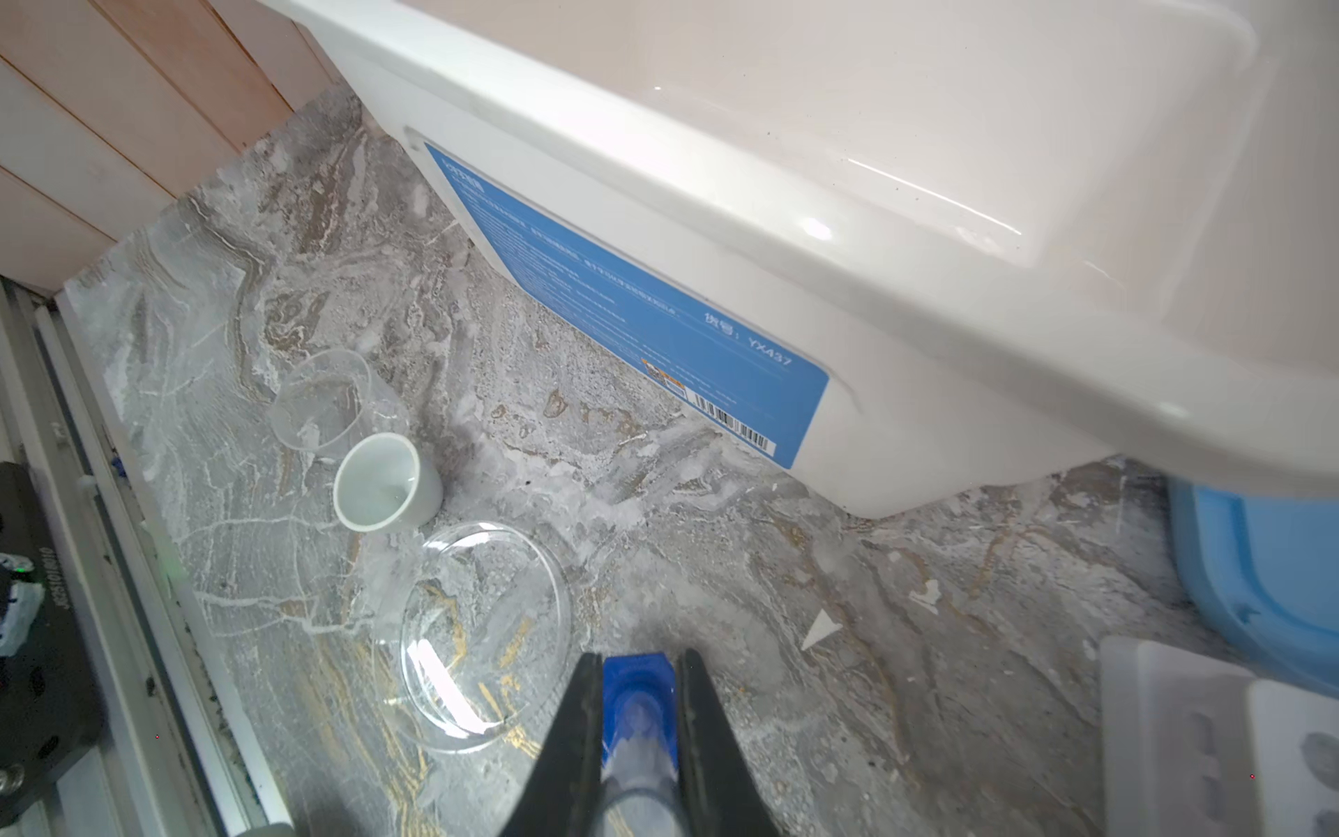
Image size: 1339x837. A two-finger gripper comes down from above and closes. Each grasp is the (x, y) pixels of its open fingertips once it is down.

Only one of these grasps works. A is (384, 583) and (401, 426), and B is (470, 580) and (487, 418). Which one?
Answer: A

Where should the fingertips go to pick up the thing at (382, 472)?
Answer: [[377, 561], [441, 437]]

